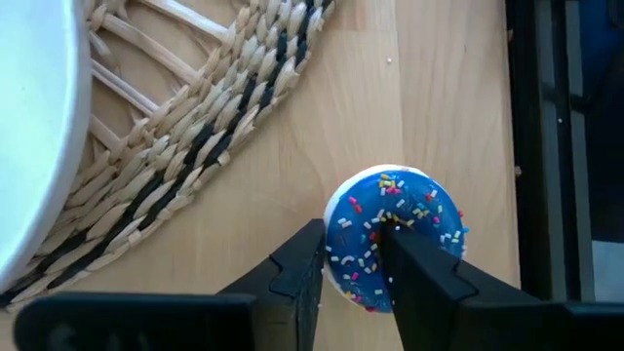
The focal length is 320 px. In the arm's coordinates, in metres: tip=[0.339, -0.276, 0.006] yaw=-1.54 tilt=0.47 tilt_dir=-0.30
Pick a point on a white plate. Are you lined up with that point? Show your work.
White plate: pixel (44, 48)
Going straight down, the gripper lands at: (344, 233)
Gap right in the picture ≈ -0.091 m
Gap up in the picture ≈ 0.056 m
Picture right, in the arm's axes = (cos(yaw), sin(yaw)) = (cos(-1.54), sin(-1.54)) = (0.031, -1.000)
Picture up, in the arm's axes = (-sin(yaw), cos(yaw)) = (1.000, 0.031)
Move = gap right × picture right + gap up × picture up = -0.091 × (0.031, -1.000) + 0.056 × (1.000, 0.031) = (0.053, 0.093) m
Target = tip + move = (0.339, -0.276) + (0.053, 0.093) = (0.392, -0.183) m
Distance to move = √(0.053² + 0.093²) = 0.107 m
Lined up (within 0.02 m)? 0.107 ≥ 0.02, so no
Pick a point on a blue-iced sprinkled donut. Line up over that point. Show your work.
Blue-iced sprinkled donut: pixel (391, 191)
Going straight down, the gripper lands at: (344, 233)
Gap right in the picture ≈ 0.010 m
Gap up in the picture ≈ 0.014 m
Picture right, in the arm's axes = (cos(yaw), sin(yaw)) = (cos(-1.54), sin(-1.54)) = (0.031, -1.000)
Picture up, in the arm's axes = (-sin(yaw), cos(yaw)) = (1.000, 0.031)
Move = gap right × picture right + gap up × picture up = 0.010 × (0.031, -1.000) + 0.014 × (1.000, 0.031) = (0.014, -0.010) m
Target = tip + move = (0.339, -0.276) + (0.014, -0.010) = (0.353, -0.286) m
Distance to move = √(0.014² + (-0.010)²) = 0.017 m
Already lined up (within 0.02 m)? 0.017 < 0.02, so yes
